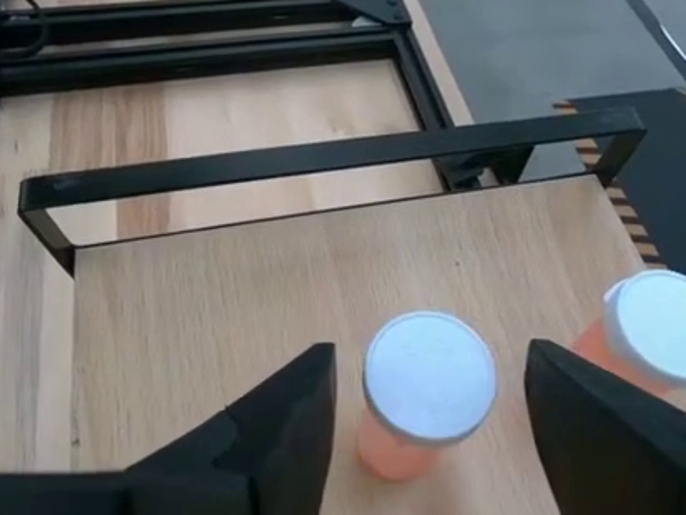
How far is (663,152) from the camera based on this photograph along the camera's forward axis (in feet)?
5.359

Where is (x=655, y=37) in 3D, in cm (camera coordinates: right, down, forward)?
(119.9, -84.6, 198.7)

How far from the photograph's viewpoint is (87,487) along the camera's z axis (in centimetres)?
3.5

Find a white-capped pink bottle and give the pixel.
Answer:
(426, 396)

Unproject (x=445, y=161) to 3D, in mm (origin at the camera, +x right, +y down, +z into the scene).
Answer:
(75, -68, 384)

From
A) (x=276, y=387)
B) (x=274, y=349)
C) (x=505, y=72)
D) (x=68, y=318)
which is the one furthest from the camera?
(x=505, y=72)

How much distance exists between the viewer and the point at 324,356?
97 millimetres

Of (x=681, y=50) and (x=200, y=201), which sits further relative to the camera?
(x=681, y=50)

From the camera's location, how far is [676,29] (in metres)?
2.052

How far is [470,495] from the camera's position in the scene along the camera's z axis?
0.480ft

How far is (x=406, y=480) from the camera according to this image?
0.485ft

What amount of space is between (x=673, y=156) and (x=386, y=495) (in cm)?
184.1

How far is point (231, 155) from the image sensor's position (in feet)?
0.537

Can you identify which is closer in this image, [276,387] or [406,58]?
[276,387]

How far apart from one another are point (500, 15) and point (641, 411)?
2.197 m

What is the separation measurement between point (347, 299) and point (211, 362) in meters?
0.047

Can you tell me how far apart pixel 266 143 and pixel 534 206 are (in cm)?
25.3

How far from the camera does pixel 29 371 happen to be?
12.29 inches
